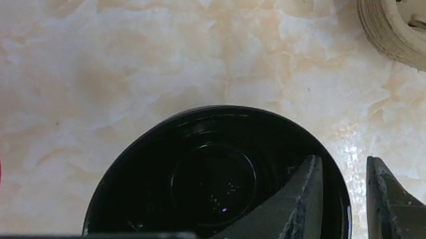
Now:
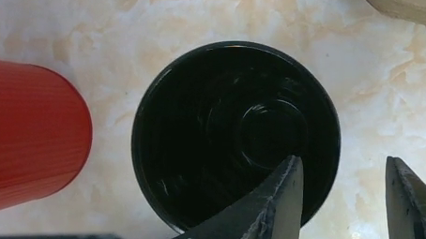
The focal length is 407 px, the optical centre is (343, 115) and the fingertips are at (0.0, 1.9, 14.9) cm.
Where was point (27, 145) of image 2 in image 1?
out of view
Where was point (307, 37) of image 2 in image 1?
[288, 68]
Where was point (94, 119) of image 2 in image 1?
[4, 158]
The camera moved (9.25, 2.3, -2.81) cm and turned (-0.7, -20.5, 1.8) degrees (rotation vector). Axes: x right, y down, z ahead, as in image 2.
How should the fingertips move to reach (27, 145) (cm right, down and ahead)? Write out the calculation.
In image 1: out of view, so can't triangulate
Estimated depth ≈ 25.0 cm
Right of the camera ≈ -19.7 cm
Down from the camera ≈ 1.9 cm
From the fingertips = (right, down, depth) − fingertips = (-19.7, 1.9, 25.0) − (0.0, 1.9, 14.9) = (-19.7, 0.0, 10.1) cm
Between the fingers? no
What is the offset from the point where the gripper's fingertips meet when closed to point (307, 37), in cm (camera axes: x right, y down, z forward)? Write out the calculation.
In image 1: (288, 68)
Lens distortion: small
Without the rotation = (288, 68) rotated by (0.7, 20.5, -1.8) degrees = (434, 62)
Shift in x = 434 − 307 = 127 px
Pixels from centre = 434 − 343 = 91 px
Depth = (focal length × move right − pixels from centre × move ahead) / shift = (407 × 9.25 − 91 × (-2.81)) / 127 = (3764.75 − (-255.71)) / 127 = 4020.46 / 127 = 31.7 cm
Right of the camera = (x − centre x) × depth / focal length = (307 − 343) × 31.7 / 407 = -2.8 cm
Down from the camera = (y − centre y) × depth / focal length = (37 − 115) × 31.7 / 407 = -6.1 cm
From the fingertips = (right, down, depth) − fingertips = (-2.8, -6.1, 31.7) − (0.0, 1.9, 14.9) = (-2.8, -8.0, 16.8) cm
Between the fingers? no
